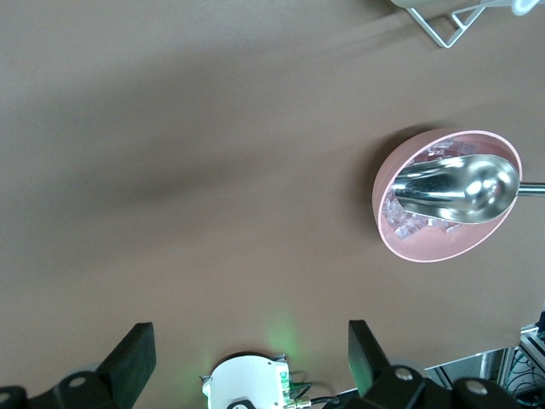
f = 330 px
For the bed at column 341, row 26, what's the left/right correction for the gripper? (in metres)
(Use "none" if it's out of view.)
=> none
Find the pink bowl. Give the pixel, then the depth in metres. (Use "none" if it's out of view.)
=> column 436, row 245, 0.501 meters
